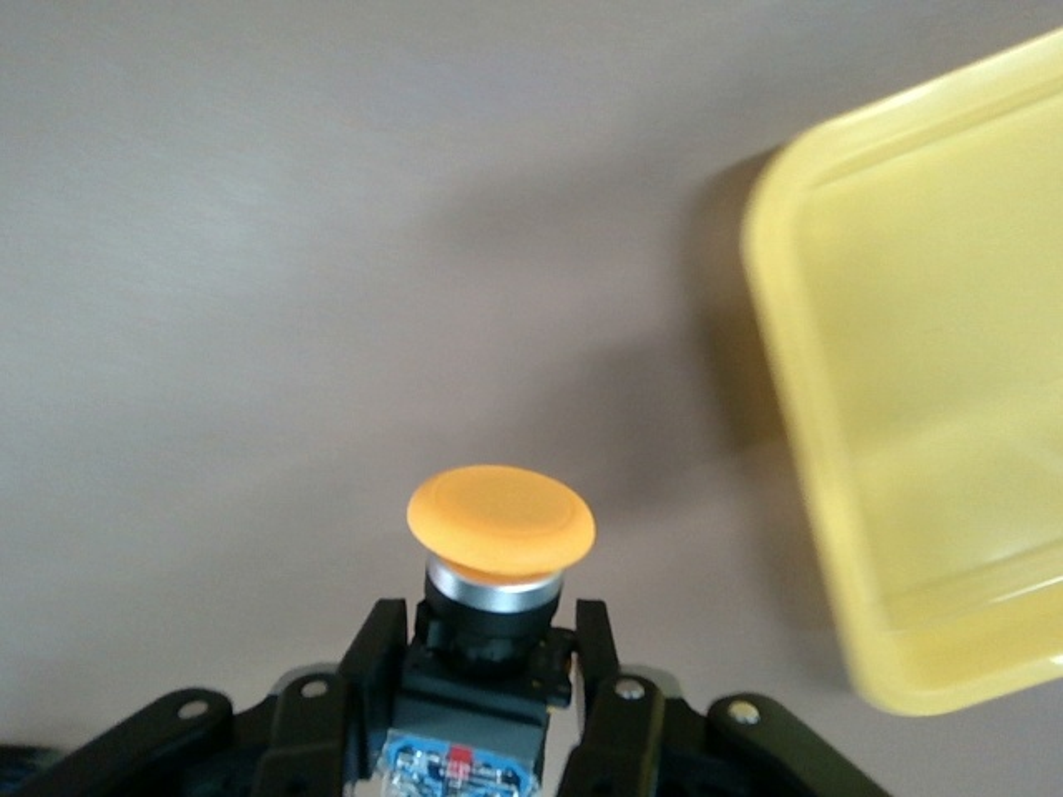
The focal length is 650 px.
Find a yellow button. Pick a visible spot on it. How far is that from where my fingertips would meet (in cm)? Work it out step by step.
Where the fingertips would meet: at (493, 635), depth: about 16.4 cm
Yellow button: at (504, 522), depth: about 12.7 cm
Forward = object depth - fingertip depth = 12.7 - 16.4 = -3.7 cm
Right of the fingertips: about 0.5 cm
Down from the fingertips: about -3.6 cm
Straight-line distance = sqrt(forward^2 + right^2 + down^2) = sqrt((-3.7)^2 + 0.5^2 + (-3.6)^2) = 5.2 cm
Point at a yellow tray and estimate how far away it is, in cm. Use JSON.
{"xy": [902, 244], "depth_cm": 25.0}
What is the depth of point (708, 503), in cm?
28.3
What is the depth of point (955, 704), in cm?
28.9
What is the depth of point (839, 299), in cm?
25.5
